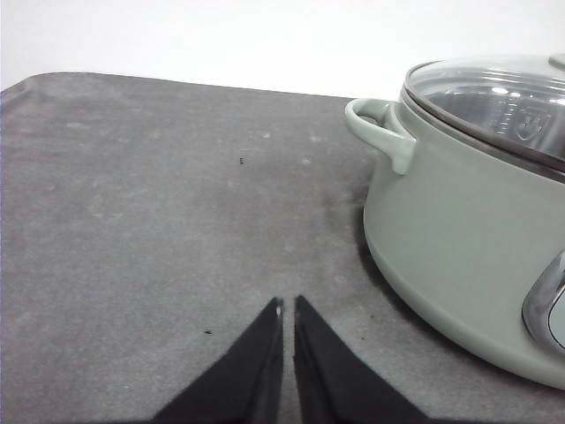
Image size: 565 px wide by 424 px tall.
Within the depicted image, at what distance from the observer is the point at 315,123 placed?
60.5 centimetres

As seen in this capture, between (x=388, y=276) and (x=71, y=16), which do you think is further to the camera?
(x=71, y=16)

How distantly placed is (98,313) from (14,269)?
80 millimetres

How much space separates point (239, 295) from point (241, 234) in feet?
0.242

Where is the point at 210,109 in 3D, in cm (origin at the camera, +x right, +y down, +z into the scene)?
(-12.6, -15.5, 60.7)

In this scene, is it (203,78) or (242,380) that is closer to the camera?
(242,380)

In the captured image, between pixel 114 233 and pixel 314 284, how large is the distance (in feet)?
0.560

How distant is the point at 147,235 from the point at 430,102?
0.241 metres

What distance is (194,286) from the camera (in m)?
0.292

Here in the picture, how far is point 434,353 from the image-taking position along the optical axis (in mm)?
262

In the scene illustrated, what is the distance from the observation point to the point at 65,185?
15.27 inches

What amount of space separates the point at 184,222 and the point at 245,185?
90 mm

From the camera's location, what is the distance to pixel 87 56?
670 mm

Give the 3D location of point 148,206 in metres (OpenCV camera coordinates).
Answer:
(-0.134, -0.005, 0.371)

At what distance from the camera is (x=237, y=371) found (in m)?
0.086

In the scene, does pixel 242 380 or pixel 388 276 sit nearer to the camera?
pixel 242 380

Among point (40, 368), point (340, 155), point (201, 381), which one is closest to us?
point (201, 381)

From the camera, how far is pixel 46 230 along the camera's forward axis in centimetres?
32.7

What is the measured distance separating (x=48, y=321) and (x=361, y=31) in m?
0.619

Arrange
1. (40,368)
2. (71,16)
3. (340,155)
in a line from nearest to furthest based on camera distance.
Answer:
(40,368) < (340,155) < (71,16)

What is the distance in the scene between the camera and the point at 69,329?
0.820ft

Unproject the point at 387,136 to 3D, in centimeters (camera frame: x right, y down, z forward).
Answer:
(5.7, -4.6, 24.5)

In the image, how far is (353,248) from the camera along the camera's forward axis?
0.350 m
